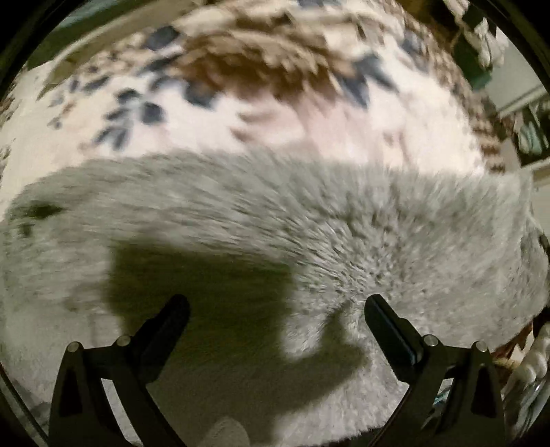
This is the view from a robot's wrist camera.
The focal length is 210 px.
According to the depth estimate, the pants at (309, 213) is 11.1 cm from the camera.
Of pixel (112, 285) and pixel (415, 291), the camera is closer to pixel (112, 285).
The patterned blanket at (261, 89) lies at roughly 10.5 cm from the camera.
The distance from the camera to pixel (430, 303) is 12.2 cm.
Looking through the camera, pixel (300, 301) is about 11.6 cm away.
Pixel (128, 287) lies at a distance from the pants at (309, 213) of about 11.5 cm.
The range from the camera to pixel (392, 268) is 11.9 cm.
